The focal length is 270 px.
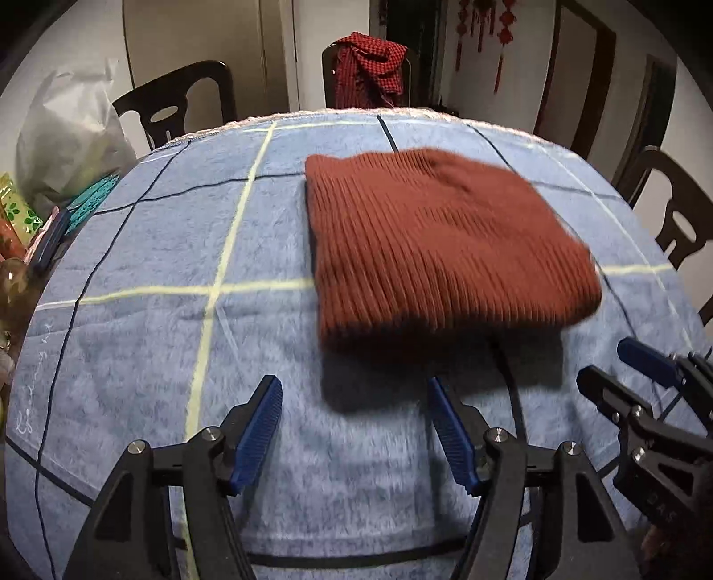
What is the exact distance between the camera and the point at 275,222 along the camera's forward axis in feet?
0.671

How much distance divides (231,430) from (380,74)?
3.705 ft

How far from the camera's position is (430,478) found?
100 millimetres

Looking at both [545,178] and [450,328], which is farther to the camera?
[545,178]

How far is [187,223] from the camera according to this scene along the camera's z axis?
209 mm

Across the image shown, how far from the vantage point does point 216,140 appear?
0.329 m

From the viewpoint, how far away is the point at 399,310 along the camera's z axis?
0.105 m

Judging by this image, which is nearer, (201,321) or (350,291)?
(350,291)

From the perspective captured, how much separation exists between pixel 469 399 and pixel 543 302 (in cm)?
6.0

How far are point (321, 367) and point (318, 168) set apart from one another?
154 millimetres

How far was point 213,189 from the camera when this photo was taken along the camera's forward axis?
242mm

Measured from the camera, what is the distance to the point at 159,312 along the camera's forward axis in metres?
0.149

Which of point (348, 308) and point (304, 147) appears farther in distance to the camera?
point (304, 147)

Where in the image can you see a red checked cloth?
(370, 67)

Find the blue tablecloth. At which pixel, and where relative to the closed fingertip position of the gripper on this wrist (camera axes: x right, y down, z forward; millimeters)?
[156,339], offset (-120, -14, 7)

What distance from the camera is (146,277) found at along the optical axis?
16.8 cm

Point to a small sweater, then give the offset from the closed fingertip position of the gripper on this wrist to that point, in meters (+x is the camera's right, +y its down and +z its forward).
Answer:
(441, 250), offset (0.041, -0.060, -0.012)

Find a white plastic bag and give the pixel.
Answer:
[67, 134]

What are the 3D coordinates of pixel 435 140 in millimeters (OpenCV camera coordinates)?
(114, -225, 311)

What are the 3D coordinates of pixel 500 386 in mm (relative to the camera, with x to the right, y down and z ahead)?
(78, 42, 125)

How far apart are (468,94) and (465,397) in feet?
10.585
